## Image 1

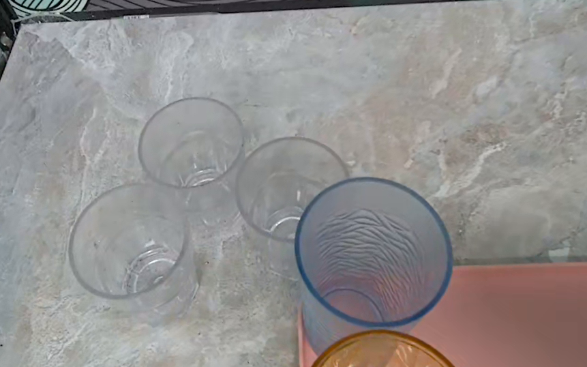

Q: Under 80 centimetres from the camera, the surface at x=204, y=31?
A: yes
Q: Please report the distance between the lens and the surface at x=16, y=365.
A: roughly 35.1 centimetres
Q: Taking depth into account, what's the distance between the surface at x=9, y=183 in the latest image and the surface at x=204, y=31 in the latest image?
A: roughly 26.5 centimetres
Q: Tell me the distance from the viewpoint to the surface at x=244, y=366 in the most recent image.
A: roughly 35.3 centimetres
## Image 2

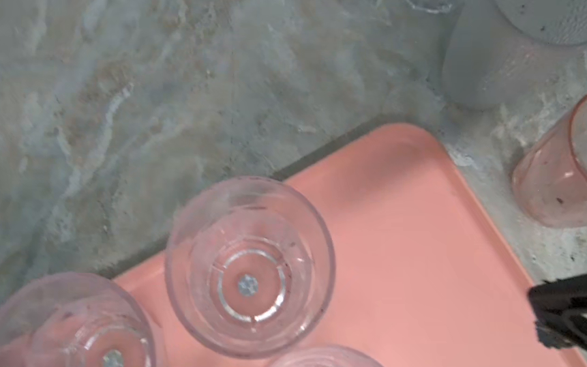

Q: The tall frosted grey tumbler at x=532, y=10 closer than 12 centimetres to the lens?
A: no
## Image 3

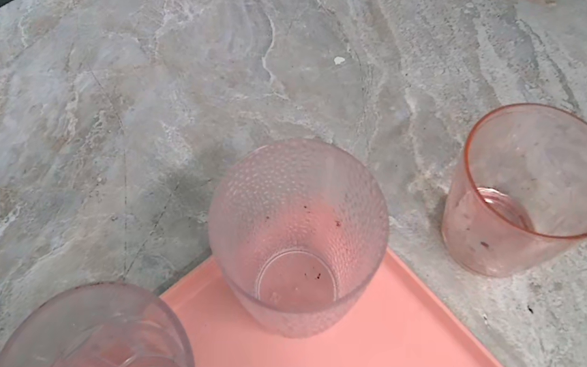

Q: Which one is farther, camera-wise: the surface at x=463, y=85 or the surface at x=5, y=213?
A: the surface at x=463, y=85
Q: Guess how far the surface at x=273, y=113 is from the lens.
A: roughly 35.1 centimetres
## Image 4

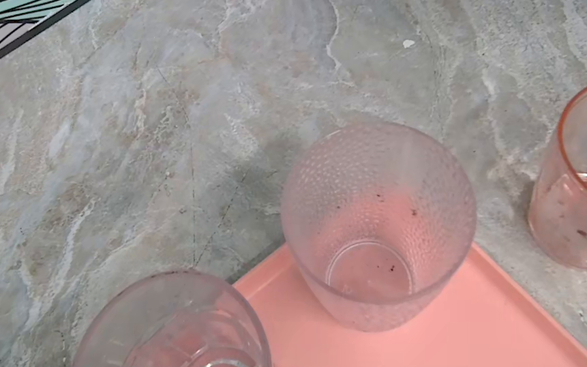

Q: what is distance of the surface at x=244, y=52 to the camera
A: roughly 37.9 centimetres
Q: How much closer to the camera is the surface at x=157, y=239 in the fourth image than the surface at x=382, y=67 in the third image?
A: 6.2 centimetres
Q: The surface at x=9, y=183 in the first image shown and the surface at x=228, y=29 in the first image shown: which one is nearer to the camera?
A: the surface at x=9, y=183 in the first image shown
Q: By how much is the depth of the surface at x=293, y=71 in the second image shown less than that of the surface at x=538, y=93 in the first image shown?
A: 13.0 centimetres
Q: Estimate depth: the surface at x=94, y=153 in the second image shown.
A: roughly 32.7 centimetres
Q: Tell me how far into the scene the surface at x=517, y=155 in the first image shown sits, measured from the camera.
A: roughly 45.3 centimetres
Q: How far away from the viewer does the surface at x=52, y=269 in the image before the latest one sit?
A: roughly 29.3 centimetres
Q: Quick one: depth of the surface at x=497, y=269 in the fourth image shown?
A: roughly 26.2 centimetres
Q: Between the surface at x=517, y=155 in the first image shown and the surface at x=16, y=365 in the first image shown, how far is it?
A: roughly 47.4 centimetres
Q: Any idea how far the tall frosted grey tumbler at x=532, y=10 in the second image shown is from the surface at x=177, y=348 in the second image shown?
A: roughly 28.8 centimetres
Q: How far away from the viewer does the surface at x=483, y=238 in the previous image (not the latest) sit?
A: roughly 24.7 centimetres
